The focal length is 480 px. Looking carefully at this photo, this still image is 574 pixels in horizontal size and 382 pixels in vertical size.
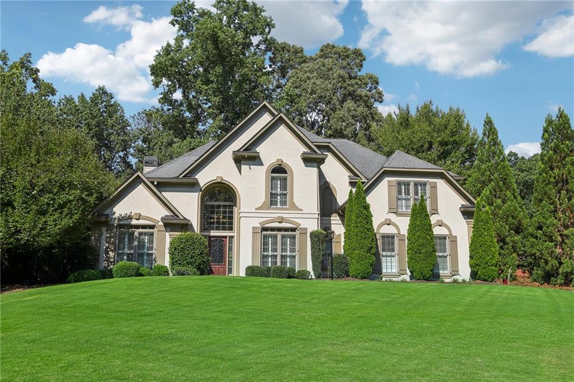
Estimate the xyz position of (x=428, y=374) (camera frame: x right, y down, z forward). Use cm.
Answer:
(212, 276, 727)

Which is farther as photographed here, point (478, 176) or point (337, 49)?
point (337, 49)

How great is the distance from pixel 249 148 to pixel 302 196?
3418 mm

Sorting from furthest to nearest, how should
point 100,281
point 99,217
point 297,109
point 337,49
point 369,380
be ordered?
point 337,49, point 297,109, point 99,217, point 100,281, point 369,380

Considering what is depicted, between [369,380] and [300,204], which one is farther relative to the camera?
[300,204]

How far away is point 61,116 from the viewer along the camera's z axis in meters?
39.4

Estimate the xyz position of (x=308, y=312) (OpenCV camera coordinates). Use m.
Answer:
(0.52, 3.01, 11.98)

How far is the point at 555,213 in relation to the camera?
22.2 m

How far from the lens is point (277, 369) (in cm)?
741

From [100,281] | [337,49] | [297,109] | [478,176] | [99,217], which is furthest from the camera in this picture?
[337,49]

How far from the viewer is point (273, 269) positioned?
69.9 ft

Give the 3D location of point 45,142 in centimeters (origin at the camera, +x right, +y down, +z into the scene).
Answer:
(-963, -192, 1931)

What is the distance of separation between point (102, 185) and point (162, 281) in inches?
300

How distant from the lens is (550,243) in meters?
21.8

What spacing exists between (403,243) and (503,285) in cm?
475

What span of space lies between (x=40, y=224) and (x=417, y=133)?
28.1m

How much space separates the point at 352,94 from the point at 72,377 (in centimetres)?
4322

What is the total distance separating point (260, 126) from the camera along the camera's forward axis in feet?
81.9

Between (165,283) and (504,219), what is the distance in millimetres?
16795

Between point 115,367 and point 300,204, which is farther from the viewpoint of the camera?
point 300,204

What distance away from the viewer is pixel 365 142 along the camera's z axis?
137 feet

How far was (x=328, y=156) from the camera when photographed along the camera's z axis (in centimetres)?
2488

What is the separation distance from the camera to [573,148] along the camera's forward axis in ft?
73.4
